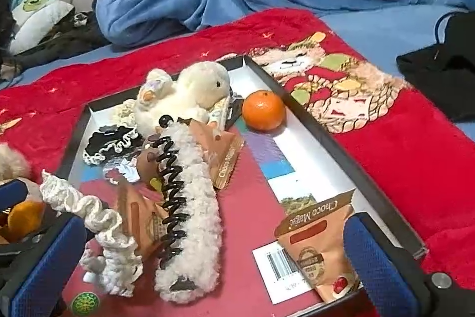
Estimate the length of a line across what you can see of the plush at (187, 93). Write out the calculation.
True size ≈ 9.3 cm
Edge pixels: (135, 106), (229, 84)
Apparent size = sqrt((229 - 135)^2 + (106 - 84)^2) = 97 px
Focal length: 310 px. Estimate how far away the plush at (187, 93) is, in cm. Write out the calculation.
Distance = focal length * true size / apparent size = 310 * 9.3 / 97 = 29.7 cm
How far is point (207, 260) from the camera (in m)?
0.147
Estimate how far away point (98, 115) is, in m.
0.361
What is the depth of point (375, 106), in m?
0.266
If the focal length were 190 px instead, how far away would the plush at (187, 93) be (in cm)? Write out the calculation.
Distance = focal length * true size / apparent size = 190 * 9.3 / 97 = 18.2 cm
